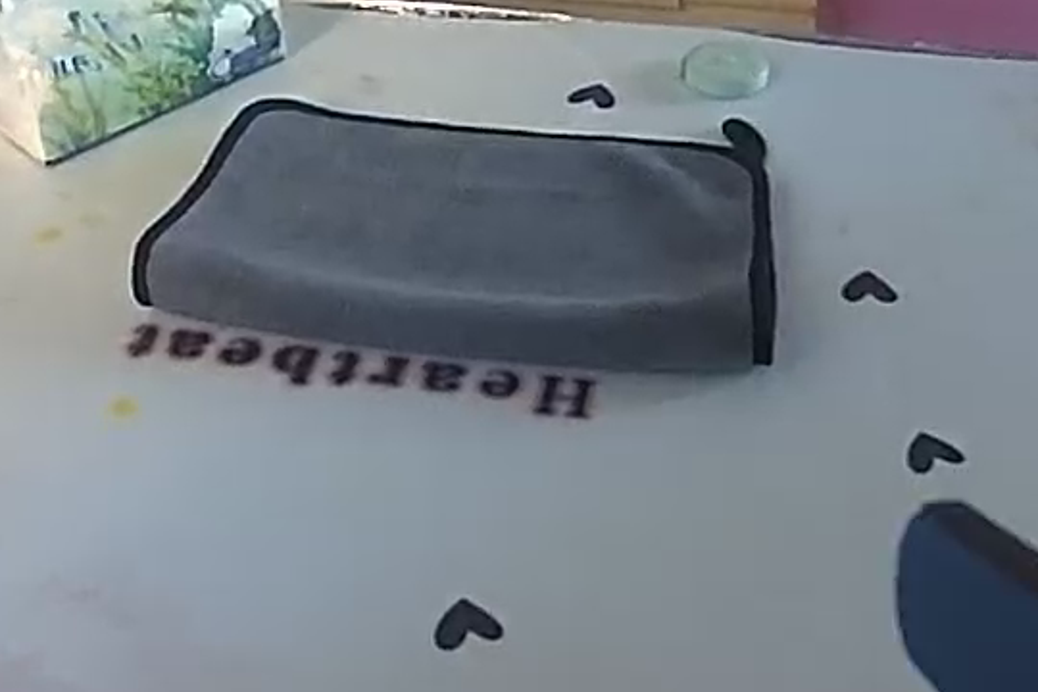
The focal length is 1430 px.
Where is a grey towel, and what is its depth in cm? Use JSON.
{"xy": [410, 237], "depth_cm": 72.3}
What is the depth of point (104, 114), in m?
0.809
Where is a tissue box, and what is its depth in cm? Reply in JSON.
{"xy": [152, 29], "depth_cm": 81.9}
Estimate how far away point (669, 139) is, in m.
0.809
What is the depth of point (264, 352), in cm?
66.2
